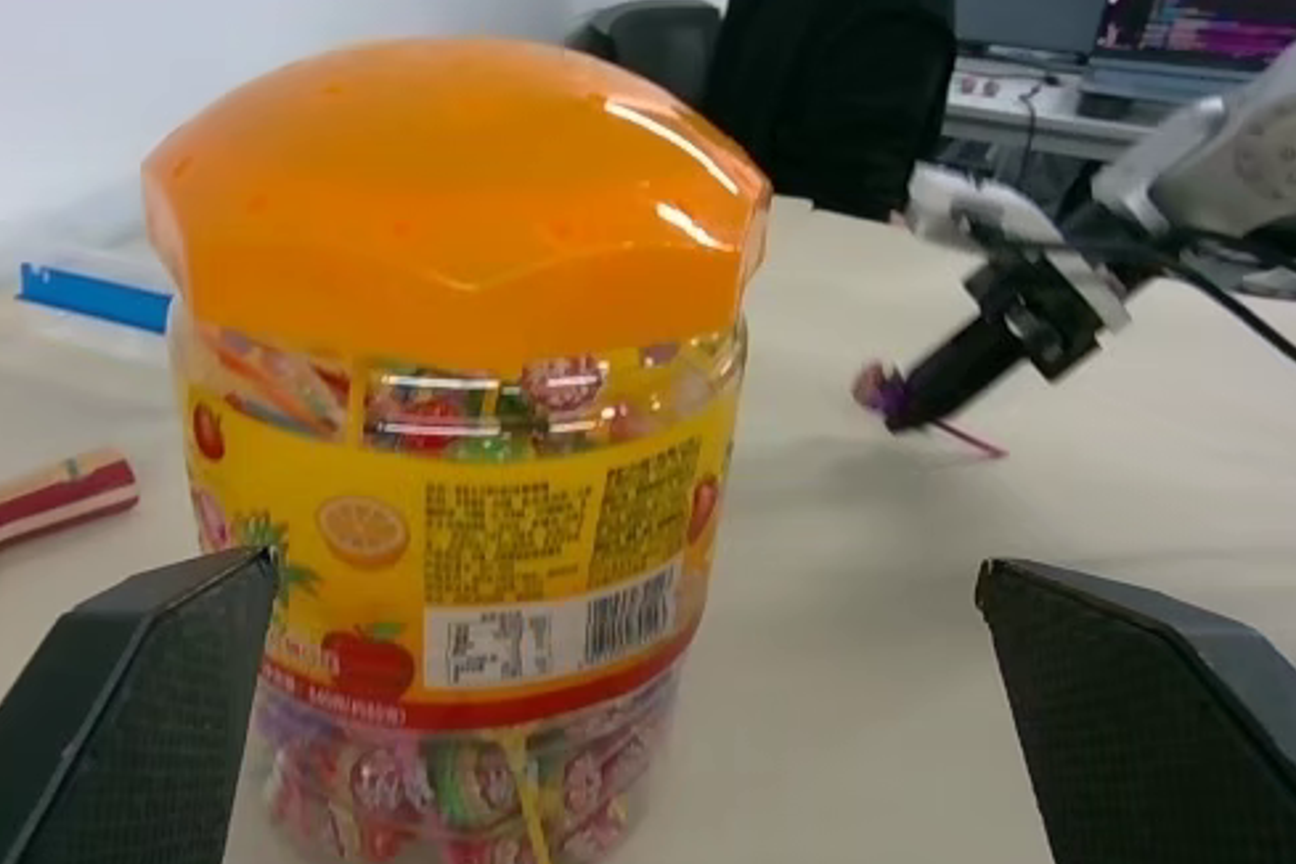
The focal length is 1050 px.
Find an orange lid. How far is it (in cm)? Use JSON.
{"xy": [473, 205], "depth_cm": 18.1}
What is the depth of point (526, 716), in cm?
22.8
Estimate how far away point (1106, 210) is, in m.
0.435
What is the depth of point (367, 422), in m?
0.187
